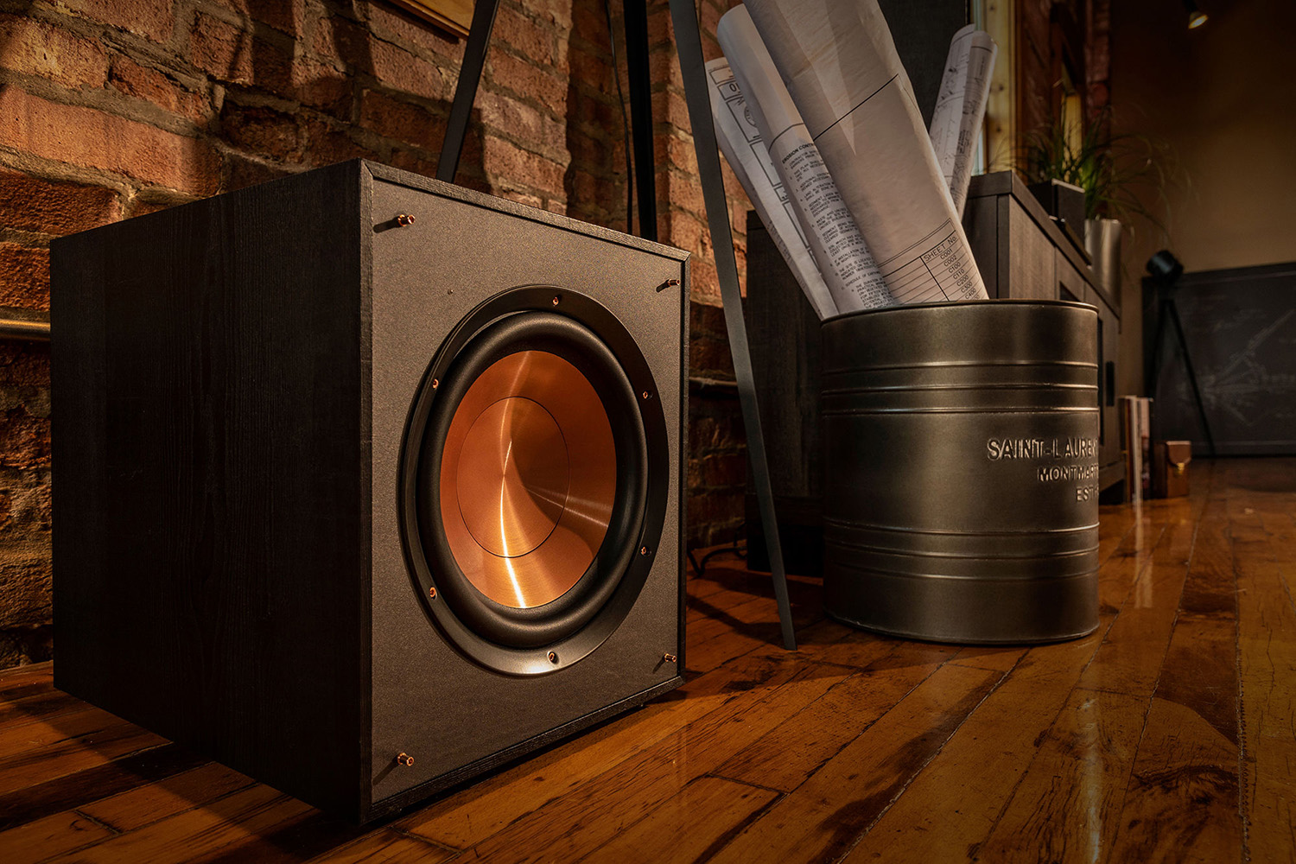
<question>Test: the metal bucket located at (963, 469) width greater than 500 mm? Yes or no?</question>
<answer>no</answer>
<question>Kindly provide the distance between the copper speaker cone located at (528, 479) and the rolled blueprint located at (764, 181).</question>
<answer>The actual distance between the copper speaker cone located at (528, 479) and the rolled blueprint located at (764, 181) is close to 630 mm.</answer>
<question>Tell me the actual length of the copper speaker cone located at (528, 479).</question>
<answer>Along its longest axis, the copper speaker cone located at (528, 479) measures 192 mm.</answer>
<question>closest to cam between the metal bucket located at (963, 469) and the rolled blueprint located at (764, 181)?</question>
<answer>The nearer to the camera, of the metal bucket located at (963, 469) and the rolled blueprint located at (764, 181), is the metal bucket.</answer>
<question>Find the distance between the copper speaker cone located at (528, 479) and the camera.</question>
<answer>The copper speaker cone located at (528, 479) lies at roughly 775 mm from the camera.</answer>
